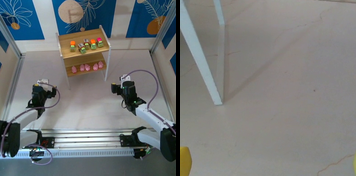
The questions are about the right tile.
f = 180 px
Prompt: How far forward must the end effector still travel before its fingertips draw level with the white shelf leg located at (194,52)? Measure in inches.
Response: ~4.2 in

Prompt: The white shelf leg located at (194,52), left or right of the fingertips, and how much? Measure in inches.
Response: 3.0 in to the left

